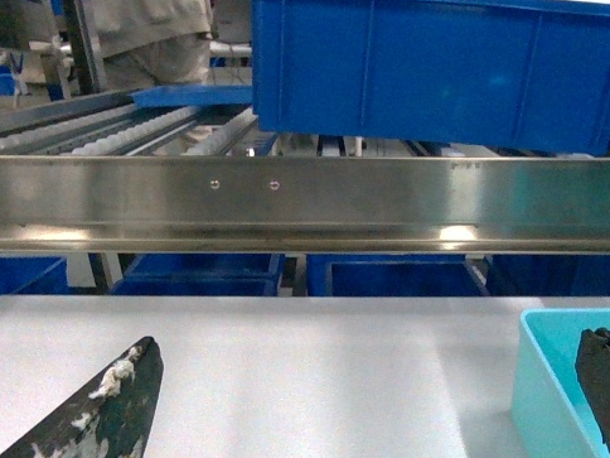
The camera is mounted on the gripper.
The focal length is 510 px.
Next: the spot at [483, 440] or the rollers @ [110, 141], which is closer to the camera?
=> Looks like the spot at [483, 440].
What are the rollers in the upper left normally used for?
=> Moving items along a conveyor
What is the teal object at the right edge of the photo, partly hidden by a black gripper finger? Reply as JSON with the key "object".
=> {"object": "bin"}
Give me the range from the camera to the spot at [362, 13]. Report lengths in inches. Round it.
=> Close to 23 in.
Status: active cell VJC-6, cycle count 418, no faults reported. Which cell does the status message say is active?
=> VJC-6
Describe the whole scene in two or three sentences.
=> Two black gripper fingers, the left one with worn pale patches, reach in over a plain white surface with a teal bin on the right. Behind it, a shiny metal rail runs across the photo, with rollers and a large blue panel above and behind it. More blue shapes can be seen below the rail.
